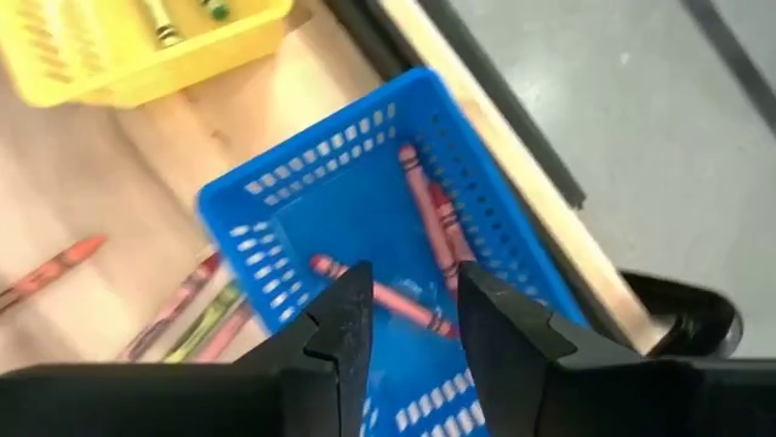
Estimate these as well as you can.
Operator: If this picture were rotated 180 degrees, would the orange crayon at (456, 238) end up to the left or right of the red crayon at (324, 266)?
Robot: left
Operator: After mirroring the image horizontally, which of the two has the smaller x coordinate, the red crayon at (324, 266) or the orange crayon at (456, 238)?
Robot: the orange crayon
